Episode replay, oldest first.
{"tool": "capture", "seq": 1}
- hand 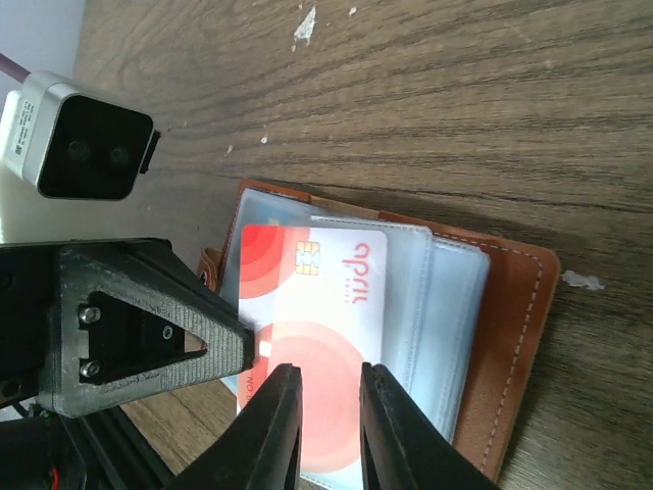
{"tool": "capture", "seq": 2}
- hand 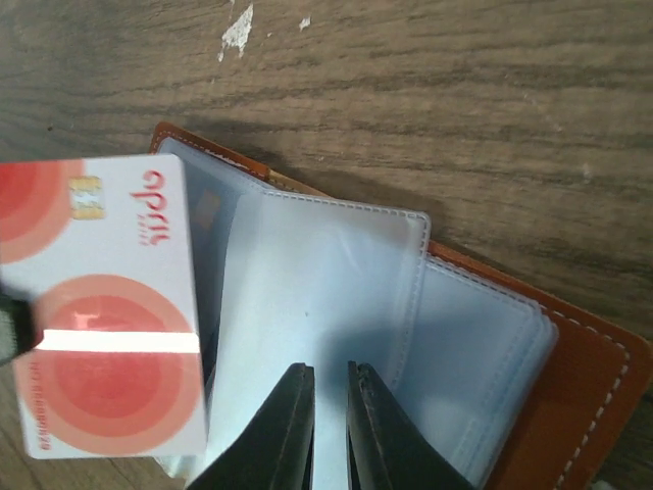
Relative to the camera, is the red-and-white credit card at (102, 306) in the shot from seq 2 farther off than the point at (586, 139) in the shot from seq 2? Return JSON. {"result": true}
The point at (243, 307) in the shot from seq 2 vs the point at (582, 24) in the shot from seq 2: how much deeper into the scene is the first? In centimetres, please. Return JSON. {"result_cm": 2.7}
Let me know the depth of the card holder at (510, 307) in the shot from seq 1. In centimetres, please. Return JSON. {"result_cm": 10.9}
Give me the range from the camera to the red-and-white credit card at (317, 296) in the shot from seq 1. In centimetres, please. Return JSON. {"result_cm": 13.2}
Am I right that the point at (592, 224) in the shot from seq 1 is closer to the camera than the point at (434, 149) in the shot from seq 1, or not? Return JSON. {"result": true}
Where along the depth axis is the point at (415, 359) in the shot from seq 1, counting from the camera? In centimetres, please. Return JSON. {"result_cm": 11.9}
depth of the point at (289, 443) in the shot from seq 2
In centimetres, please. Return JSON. {"result_cm": 6.3}
